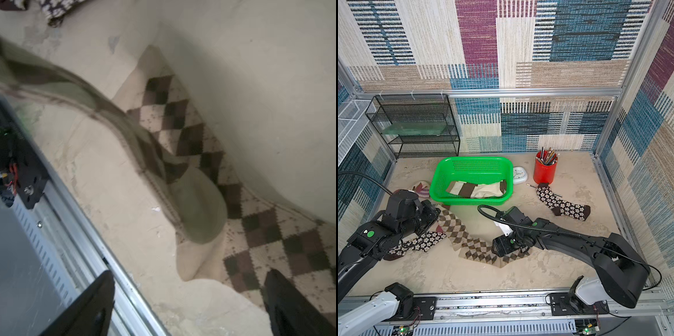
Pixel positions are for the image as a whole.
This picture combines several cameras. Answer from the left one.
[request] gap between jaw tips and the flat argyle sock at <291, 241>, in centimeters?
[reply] Close to 8.3 centimeters.
